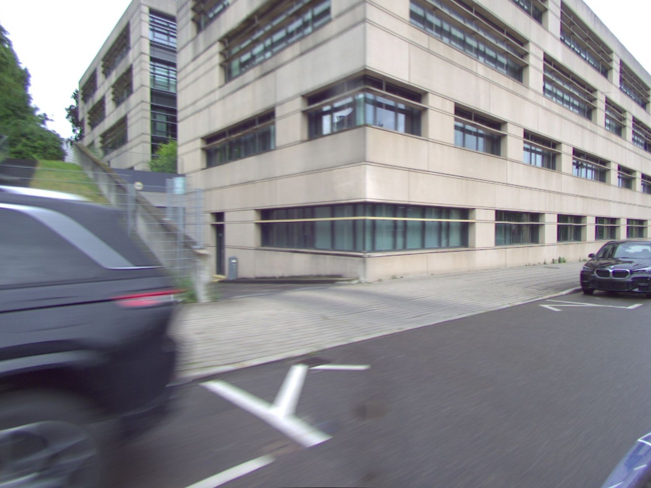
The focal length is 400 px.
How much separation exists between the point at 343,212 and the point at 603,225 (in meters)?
26.3

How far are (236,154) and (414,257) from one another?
37.2ft

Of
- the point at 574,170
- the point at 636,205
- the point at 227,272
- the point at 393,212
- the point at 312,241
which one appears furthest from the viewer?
the point at 636,205

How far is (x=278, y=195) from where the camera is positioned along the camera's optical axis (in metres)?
17.2

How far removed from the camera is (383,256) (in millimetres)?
13887

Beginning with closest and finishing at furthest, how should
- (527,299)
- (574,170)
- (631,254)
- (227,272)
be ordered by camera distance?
1. (527,299)
2. (631,254)
3. (227,272)
4. (574,170)

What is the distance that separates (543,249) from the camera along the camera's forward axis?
22562mm

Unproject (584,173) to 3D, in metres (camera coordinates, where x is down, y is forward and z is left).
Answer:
(-4.77, 28.26, -18.15)

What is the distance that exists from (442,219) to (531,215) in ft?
29.5

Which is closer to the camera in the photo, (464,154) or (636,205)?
(464,154)

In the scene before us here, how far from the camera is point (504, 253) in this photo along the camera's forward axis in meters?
19.6

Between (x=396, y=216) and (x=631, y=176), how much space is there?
34.0 meters

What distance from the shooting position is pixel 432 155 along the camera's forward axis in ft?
51.2

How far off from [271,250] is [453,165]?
8.44m

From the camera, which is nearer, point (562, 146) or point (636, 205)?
point (562, 146)

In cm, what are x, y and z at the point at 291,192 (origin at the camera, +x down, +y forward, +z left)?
(-204, 1648, 140)

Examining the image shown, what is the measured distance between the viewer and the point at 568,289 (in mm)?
12068

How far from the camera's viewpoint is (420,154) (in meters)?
15.1

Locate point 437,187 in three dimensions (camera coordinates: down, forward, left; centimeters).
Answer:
(-215, 1583, -437)

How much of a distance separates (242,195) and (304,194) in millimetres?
4843

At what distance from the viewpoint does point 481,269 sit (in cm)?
1726

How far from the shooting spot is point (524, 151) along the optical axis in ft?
67.9

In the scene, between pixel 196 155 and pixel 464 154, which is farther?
pixel 196 155
